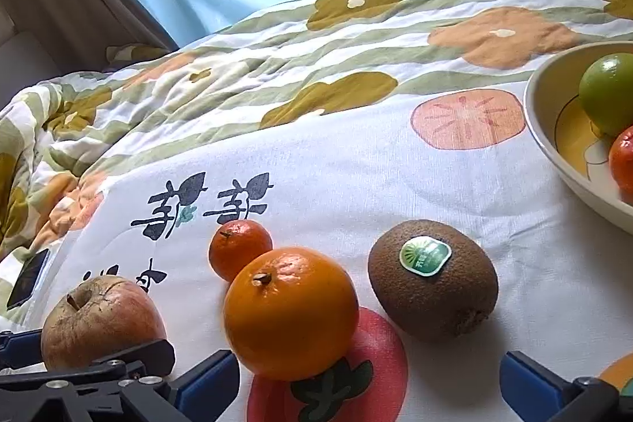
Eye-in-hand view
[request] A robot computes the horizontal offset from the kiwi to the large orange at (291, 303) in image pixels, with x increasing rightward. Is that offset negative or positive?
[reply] Negative.
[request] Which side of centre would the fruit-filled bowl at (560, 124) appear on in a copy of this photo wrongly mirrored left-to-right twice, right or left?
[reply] Right.
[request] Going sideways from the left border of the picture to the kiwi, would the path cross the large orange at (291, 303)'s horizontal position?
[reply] Yes.
